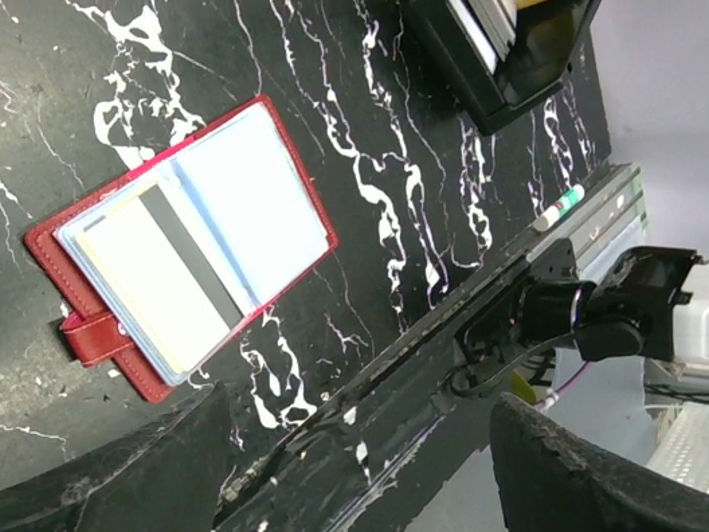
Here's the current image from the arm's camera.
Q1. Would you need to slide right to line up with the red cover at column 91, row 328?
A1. No.

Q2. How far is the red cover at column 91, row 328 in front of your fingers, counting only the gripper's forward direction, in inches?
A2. 3.6

